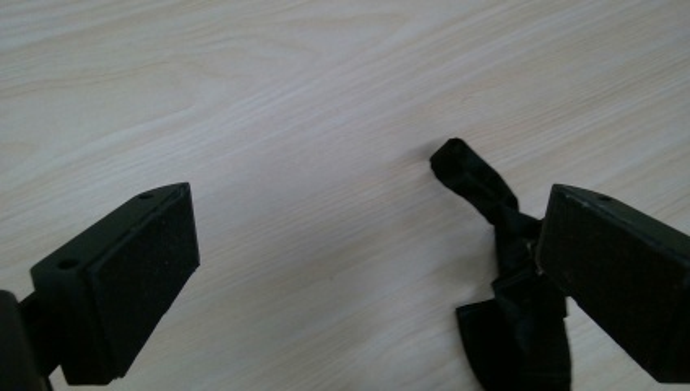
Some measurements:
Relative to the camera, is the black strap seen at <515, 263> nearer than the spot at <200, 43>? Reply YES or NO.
YES

